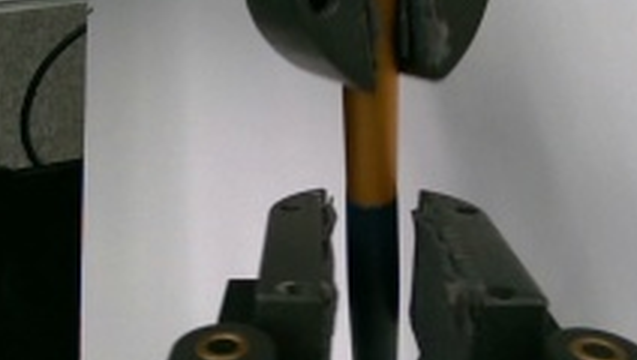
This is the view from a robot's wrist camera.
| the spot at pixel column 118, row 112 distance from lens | 24.9 cm |
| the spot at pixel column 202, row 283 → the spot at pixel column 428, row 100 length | 10.7 cm |
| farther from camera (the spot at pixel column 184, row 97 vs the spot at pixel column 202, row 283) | the spot at pixel column 184, row 97 |
